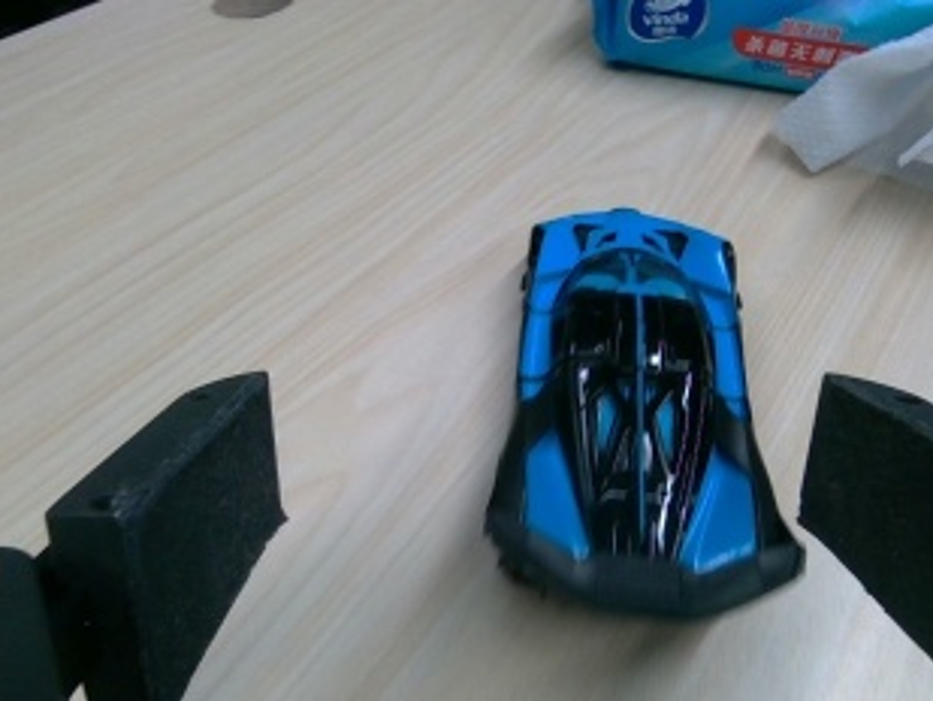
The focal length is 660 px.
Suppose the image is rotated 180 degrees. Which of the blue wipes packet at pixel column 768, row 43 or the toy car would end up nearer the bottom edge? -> the blue wipes packet
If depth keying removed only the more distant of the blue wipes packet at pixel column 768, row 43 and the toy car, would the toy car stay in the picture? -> yes
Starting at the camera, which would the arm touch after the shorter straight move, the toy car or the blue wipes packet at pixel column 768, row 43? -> the toy car
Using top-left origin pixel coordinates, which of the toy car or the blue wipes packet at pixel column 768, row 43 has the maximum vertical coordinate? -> the toy car
